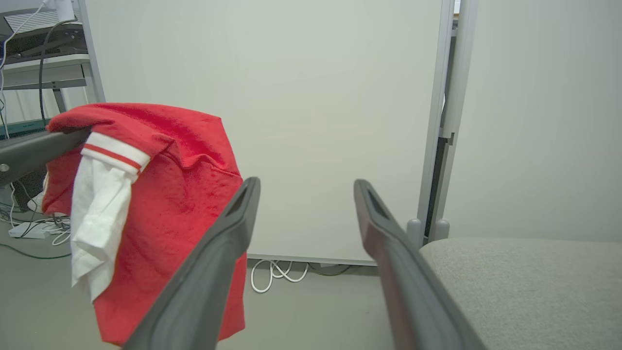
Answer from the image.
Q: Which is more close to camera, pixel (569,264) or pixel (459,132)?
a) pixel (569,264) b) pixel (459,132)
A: a)
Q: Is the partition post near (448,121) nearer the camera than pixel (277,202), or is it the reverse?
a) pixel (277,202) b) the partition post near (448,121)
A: b)
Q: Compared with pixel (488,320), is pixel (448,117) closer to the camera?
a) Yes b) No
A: b)
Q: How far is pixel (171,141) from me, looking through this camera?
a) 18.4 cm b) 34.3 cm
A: a)
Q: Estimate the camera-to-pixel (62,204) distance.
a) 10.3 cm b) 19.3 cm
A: b)
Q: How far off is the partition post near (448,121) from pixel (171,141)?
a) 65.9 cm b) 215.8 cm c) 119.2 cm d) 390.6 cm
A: a)
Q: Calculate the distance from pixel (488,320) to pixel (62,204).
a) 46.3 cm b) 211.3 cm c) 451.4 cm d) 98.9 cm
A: a)
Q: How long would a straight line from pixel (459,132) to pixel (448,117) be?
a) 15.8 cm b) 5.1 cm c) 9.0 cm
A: b)
